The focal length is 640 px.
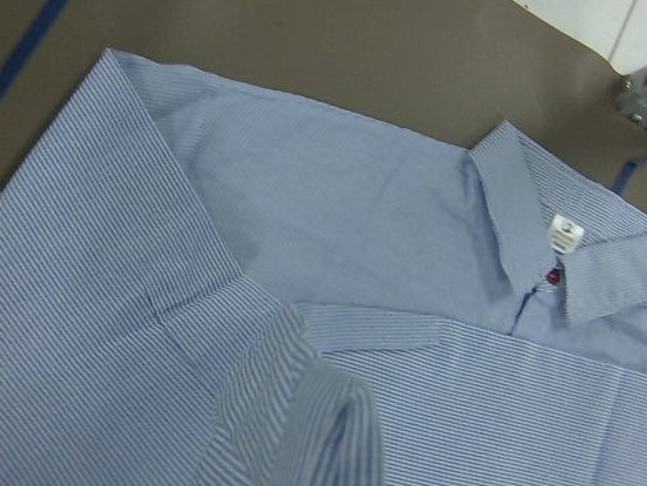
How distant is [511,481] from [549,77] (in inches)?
11.45

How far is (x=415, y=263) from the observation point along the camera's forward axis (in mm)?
430

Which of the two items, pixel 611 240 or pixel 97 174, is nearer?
pixel 97 174

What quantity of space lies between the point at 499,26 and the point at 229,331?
0.953 ft

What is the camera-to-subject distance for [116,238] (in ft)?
1.217

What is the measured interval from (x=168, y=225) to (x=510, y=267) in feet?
0.762

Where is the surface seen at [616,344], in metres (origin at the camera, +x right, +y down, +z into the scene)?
(0.219, 0.076, 0.479)

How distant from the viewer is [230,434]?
0.209m

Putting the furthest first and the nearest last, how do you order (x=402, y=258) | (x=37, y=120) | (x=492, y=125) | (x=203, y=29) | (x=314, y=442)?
(x=492, y=125) > (x=402, y=258) > (x=203, y=29) > (x=37, y=120) > (x=314, y=442)

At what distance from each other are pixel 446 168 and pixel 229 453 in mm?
289

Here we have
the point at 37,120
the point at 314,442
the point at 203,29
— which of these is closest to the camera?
the point at 314,442

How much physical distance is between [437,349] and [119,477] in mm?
215

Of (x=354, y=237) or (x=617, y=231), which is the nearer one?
(x=354, y=237)

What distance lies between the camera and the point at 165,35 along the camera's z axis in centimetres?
39.3

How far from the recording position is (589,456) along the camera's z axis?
18.06 inches

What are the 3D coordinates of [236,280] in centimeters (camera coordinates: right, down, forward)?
(-5.3, 2.3, 39.0)

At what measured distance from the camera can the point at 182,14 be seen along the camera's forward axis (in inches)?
15.69

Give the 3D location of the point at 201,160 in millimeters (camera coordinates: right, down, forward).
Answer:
(-74, -50, 392)

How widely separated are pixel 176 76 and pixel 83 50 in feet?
0.179

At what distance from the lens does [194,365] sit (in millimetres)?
376

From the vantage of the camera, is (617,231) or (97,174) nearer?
(97,174)

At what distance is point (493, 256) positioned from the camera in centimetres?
44.9

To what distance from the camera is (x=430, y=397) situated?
42.3cm
